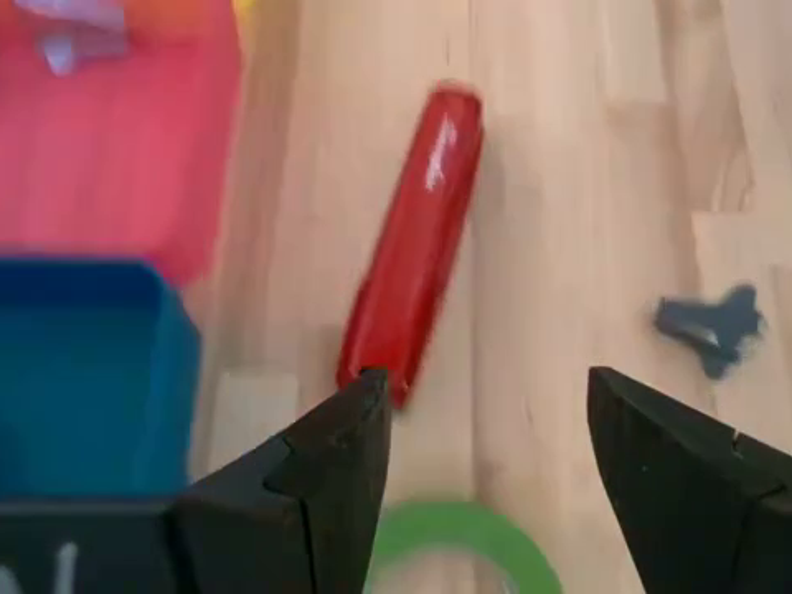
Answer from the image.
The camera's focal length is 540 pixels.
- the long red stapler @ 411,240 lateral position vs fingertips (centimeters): left 3
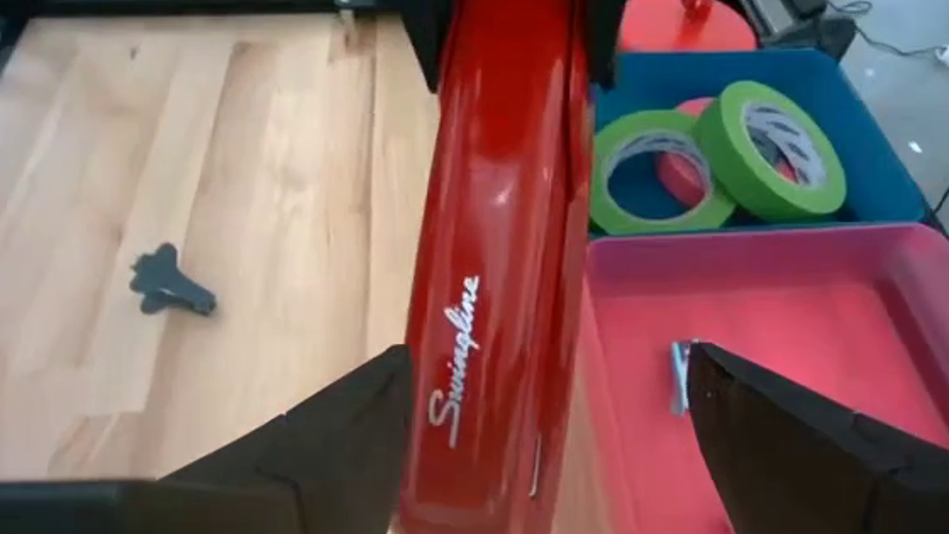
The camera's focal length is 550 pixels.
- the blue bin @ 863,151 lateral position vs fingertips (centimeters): right 27
